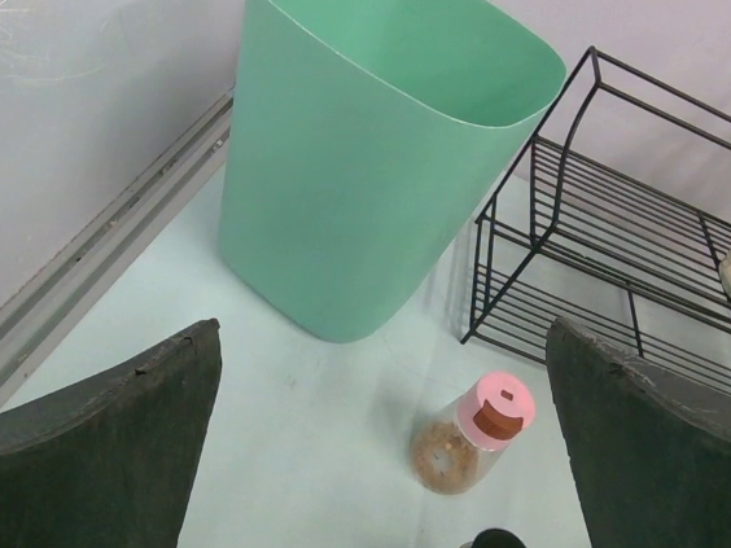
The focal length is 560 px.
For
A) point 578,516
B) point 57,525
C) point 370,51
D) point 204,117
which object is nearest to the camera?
point 57,525

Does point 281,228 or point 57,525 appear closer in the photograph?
point 57,525

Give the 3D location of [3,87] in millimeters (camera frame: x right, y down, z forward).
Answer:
(-236, -122, 370)

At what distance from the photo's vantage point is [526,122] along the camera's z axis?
0.340 metres

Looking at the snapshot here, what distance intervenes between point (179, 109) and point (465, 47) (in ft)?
1.104

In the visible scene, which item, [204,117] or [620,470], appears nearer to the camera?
[620,470]

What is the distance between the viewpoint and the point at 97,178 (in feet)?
1.757

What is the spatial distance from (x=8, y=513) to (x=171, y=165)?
62.2 cm

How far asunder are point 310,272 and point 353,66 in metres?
0.180

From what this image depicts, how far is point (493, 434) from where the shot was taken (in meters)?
0.386

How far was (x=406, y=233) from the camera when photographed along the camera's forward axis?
0.390 m

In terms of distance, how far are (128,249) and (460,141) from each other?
1.100 ft

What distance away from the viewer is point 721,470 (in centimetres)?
7.0

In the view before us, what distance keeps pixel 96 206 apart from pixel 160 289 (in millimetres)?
141

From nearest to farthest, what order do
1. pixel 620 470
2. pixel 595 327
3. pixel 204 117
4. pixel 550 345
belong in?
pixel 620 470
pixel 550 345
pixel 595 327
pixel 204 117

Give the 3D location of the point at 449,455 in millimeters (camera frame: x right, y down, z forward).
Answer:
(64, 137, 419)

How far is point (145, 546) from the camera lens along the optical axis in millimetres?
106

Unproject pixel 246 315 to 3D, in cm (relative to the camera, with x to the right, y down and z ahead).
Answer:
(-10.3, 3.6, 49.6)

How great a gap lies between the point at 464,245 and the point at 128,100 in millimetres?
384

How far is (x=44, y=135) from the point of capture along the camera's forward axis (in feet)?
1.423

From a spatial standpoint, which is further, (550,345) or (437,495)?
(437,495)

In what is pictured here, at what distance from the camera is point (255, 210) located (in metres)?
0.443

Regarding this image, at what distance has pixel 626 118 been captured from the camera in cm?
70.3
